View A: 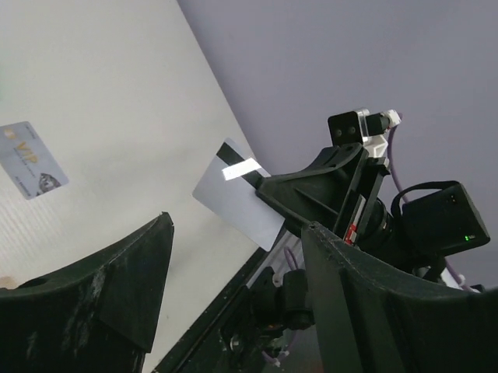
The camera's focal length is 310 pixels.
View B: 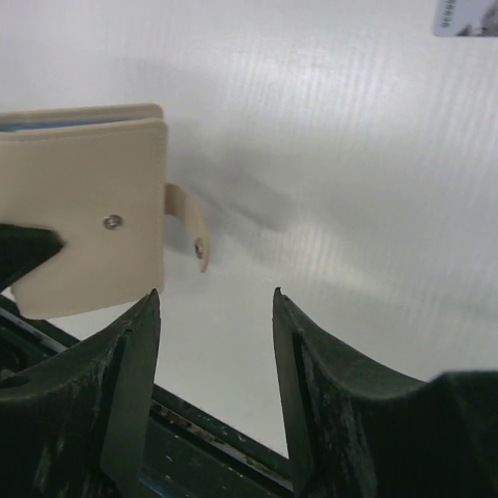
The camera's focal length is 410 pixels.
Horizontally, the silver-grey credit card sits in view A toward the left.
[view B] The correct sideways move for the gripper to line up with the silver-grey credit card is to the right.
